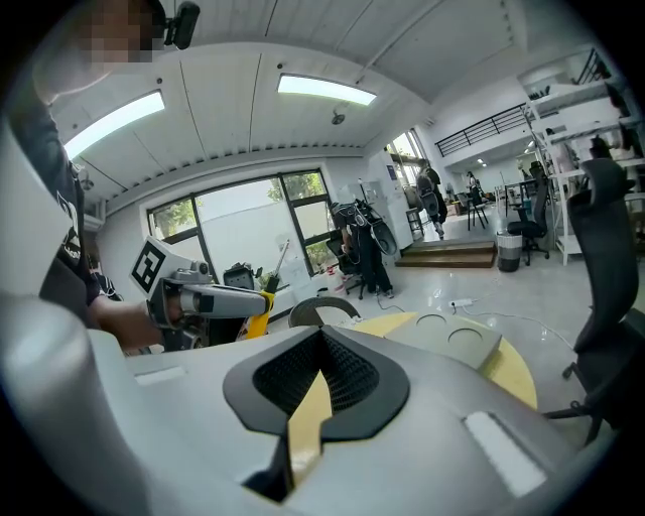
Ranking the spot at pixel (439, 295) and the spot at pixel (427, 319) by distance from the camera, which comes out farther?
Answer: The spot at pixel (439, 295)
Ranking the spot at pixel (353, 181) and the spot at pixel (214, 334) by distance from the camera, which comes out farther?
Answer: The spot at pixel (353, 181)
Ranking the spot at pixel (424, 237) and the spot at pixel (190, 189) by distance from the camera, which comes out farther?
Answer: The spot at pixel (424, 237)
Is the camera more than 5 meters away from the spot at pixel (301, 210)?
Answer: No
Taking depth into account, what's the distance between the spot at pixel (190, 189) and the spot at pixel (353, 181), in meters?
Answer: Around 3.20 meters
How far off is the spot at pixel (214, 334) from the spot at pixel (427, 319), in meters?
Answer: Around 0.50 meters
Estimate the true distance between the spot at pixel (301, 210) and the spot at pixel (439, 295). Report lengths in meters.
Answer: Around 2.75 meters
